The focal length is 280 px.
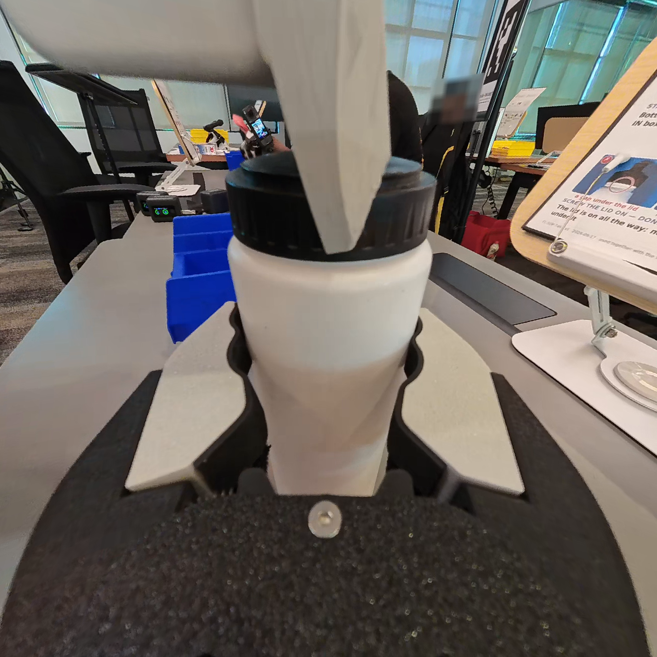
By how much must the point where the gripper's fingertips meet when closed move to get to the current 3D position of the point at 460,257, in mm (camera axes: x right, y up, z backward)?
(277, 140, -437)

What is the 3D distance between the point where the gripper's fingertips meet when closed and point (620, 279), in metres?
0.233

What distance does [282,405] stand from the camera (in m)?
0.108

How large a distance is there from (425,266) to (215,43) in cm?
6.7

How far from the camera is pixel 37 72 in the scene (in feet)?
3.661

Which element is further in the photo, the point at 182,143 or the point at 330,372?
the point at 182,143

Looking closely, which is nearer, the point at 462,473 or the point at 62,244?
the point at 462,473

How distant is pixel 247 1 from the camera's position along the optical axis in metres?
0.037

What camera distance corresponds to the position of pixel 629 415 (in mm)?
260

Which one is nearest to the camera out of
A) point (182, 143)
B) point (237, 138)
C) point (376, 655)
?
point (376, 655)

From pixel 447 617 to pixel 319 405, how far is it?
0.067 m

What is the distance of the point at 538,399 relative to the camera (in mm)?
278

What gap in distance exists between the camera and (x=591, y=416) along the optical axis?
26.3 centimetres

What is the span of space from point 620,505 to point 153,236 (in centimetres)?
82.7

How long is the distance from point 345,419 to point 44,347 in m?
0.396

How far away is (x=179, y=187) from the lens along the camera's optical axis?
1127mm

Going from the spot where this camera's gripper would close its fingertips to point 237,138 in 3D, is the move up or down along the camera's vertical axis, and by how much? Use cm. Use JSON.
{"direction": "up", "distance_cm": 212.4}

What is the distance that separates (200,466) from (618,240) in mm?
331

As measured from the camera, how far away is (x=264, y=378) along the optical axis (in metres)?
0.107

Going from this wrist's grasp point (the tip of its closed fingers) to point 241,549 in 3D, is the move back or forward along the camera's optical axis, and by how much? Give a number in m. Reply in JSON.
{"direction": "back", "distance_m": 0.098}

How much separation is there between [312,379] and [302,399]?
12mm

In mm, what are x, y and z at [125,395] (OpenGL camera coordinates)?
(-196, -64, -266)

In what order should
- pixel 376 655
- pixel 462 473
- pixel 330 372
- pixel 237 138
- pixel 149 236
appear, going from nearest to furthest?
pixel 376 655 → pixel 462 473 → pixel 330 372 → pixel 149 236 → pixel 237 138

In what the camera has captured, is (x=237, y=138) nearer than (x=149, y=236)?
No

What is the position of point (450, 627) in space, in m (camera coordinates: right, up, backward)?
(0.017, -0.042, -0.038)

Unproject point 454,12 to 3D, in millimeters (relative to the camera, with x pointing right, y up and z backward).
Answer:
(1911, 4772, -4167)

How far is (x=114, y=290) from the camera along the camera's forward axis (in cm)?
42.7
